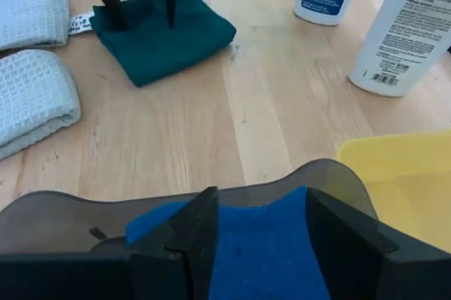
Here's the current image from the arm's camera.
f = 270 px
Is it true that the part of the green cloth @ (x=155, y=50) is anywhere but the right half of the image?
yes
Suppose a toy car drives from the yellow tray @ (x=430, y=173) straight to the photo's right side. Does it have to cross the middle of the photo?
no
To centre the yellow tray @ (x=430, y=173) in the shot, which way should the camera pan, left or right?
right
